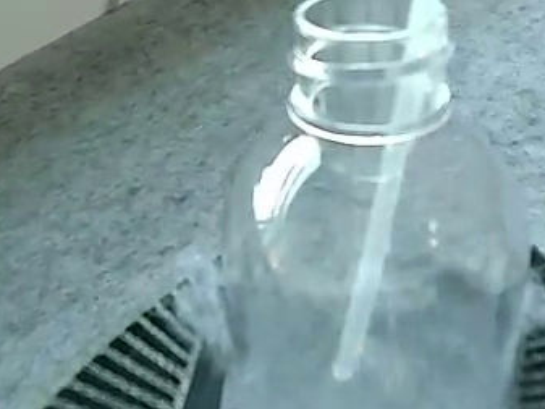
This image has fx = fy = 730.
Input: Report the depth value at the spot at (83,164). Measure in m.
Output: The spot at (83,164) sits about 0.364 metres away.
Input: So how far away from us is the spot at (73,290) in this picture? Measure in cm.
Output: Roughly 30.1 centimetres.
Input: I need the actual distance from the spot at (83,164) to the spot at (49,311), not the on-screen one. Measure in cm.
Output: 9.3 centimetres or so.
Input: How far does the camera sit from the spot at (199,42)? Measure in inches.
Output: I'd say 16.7 inches.
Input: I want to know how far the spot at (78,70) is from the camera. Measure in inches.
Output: It's about 17.1 inches away.
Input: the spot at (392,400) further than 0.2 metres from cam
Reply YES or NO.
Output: NO
